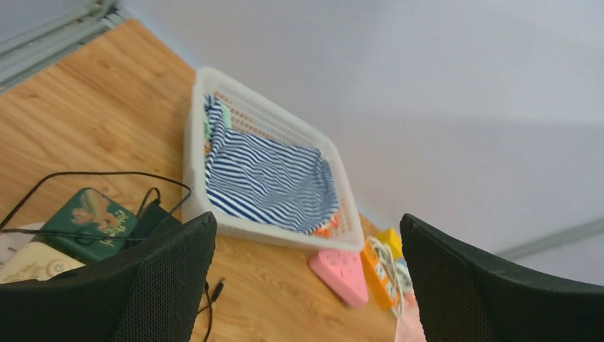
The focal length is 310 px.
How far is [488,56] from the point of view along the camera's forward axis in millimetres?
579

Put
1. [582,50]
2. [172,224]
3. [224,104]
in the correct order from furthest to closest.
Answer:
[582,50], [224,104], [172,224]

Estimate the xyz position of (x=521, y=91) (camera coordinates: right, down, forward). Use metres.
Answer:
(0.437, -0.169, 0.621)

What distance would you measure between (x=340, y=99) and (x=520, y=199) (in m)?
0.573

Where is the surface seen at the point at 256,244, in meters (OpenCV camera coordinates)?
(-0.084, 0.116, 0.512)

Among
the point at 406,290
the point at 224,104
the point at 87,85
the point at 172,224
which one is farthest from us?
the point at 406,290

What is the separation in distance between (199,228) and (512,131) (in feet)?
2.503

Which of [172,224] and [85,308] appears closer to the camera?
[85,308]

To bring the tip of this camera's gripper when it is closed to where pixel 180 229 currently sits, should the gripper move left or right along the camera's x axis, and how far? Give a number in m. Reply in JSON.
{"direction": "left", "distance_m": 0.044}

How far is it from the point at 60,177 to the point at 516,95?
2.556 feet

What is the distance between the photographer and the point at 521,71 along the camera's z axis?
0.595m

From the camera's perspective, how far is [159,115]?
0.487m

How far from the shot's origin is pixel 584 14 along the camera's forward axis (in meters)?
0.527

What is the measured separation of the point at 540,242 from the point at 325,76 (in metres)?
0.826

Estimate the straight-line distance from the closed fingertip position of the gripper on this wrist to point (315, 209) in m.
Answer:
0.442

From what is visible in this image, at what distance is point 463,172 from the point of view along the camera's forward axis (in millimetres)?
768

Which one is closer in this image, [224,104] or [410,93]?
[224,104]

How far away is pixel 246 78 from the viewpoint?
0.641 m

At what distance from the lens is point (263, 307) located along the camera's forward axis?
0.459 m

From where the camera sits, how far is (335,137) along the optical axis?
0.724 metres

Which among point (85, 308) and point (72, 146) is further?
point (72, 146)

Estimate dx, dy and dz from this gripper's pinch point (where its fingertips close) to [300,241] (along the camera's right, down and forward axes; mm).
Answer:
(-9, 76, 287)

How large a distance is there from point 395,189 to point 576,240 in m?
0.552

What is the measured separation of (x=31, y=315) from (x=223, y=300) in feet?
1.300

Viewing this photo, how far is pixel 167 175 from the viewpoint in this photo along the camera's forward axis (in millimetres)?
444

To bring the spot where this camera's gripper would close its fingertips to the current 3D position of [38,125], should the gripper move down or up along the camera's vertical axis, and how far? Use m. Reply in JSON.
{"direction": "up", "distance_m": 0.075}

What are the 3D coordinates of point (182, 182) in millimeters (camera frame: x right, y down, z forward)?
(-179, 11, 441)
